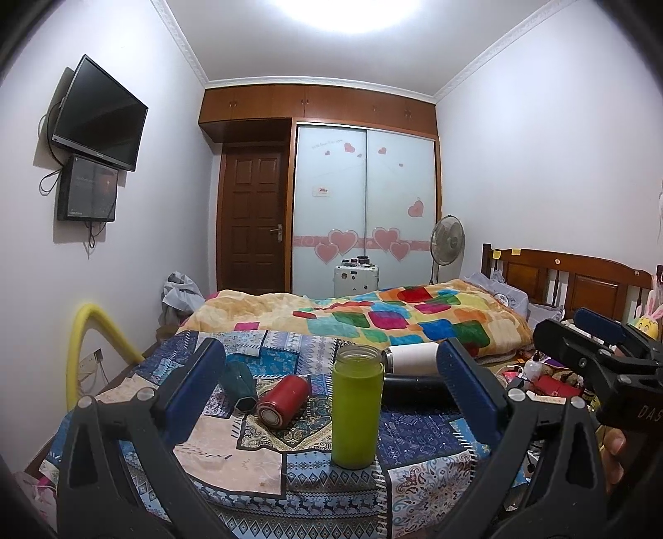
**Work out how far the colourful quilt at pixel 398,315 is from the camera's viewpoint.**
about 1.1 metres

**Camera distance of the patterned cloth at pixel 232,456?**
about 0.3 metres

**Which sits in front relative to the camera, the fan at pixel 446,241 or the white cup at pixel 410,358?**
the white cup

**What's the depth to the black cup at pixel 417,390?**
about 0.4 metres

**How far is the fan at pixel 446,241 located from the red cup at pixel 284,399?**
about 1.9 metres

**How far away from the viewer does the point at 418,176 sit?**
about 2.4 metres

**Tell me how far into the scene the red cup at pixel 284,399 sits, measured from the camera.**
about 0.4 metres

**which is nearer, the point at 376,228 or the lime-green cup at pixel 357,409**
the lime-green cup at pixel 357,409

